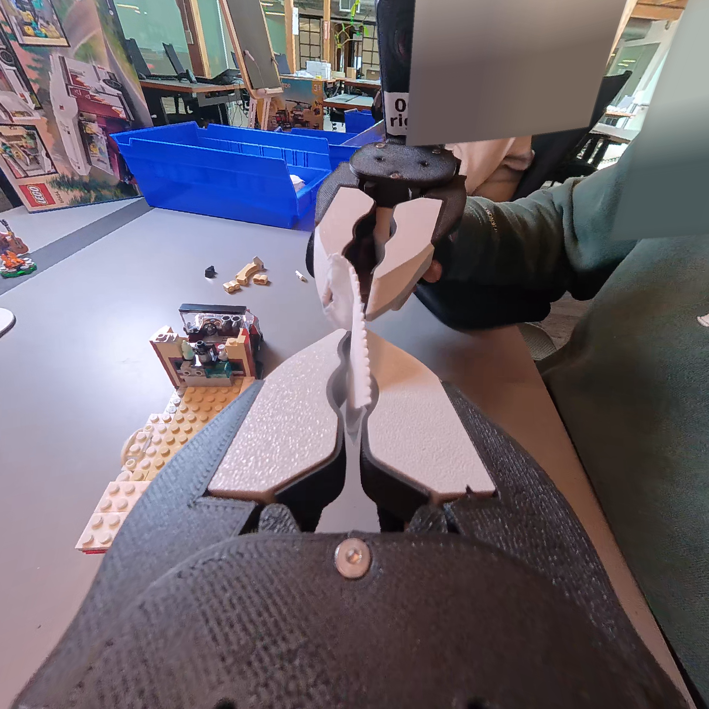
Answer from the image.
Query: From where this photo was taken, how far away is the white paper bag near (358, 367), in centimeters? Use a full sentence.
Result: Seen from the camera, the white paper bag near (358, 367) lies at a depth of 10.2 centimeters.
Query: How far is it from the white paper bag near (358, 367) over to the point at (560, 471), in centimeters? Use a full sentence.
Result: Taking depth into account, the white paper bag near (358, 367) and the point at (560, 471) are 20.5 centimeters apart.
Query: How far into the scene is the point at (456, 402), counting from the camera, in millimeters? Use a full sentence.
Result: The distance between the lens and the point at (456, 402) is 88 millimeters.
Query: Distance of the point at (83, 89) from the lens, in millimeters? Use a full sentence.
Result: The point at (83, 89) is at a depth of 441 millimeters.
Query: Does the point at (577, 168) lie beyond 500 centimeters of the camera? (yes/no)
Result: no
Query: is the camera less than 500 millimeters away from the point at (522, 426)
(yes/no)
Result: yes
